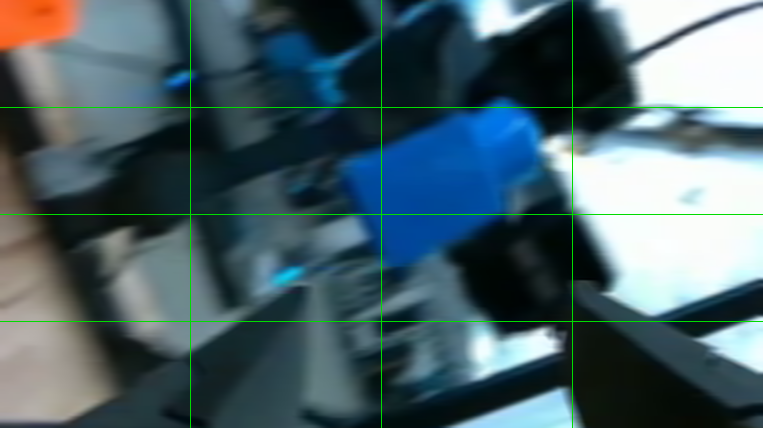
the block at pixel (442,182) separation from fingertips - 3.8 cm
